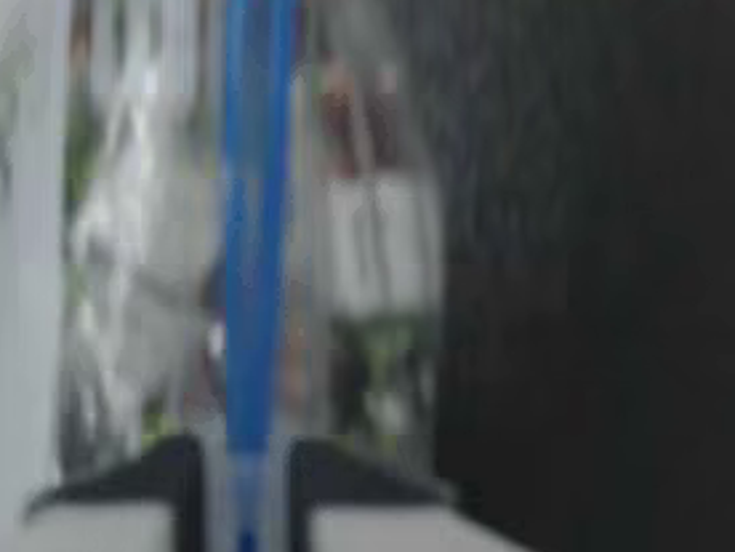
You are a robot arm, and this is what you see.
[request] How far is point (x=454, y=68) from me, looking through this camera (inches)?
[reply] Approx. 11.0 inches
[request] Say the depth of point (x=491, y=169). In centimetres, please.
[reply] Approx. 28.1 centimetres
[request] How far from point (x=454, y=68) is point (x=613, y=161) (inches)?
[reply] Approx. 1.2 inches
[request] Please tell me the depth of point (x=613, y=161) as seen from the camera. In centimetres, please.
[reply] Approx. 28.5 centimetres
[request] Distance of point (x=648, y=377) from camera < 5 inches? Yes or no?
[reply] No
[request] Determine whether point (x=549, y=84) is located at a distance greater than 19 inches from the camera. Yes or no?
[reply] No
